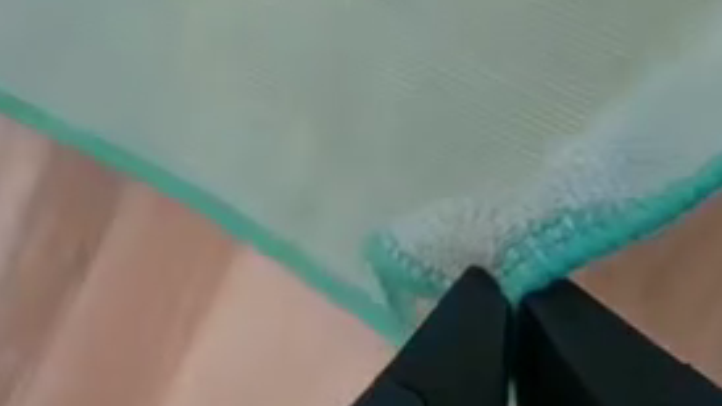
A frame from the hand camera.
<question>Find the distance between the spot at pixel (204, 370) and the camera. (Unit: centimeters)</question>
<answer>26 cm</answer>
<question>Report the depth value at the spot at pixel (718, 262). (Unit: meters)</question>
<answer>0.19 m</answer>
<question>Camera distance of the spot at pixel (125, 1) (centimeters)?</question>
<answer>26 cm</answer>
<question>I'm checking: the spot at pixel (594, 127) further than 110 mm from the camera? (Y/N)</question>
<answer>Y</answer>
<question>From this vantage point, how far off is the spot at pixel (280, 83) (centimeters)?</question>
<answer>24 cm</answer>
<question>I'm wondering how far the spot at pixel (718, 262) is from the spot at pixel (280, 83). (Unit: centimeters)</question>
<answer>12 cm</answer>
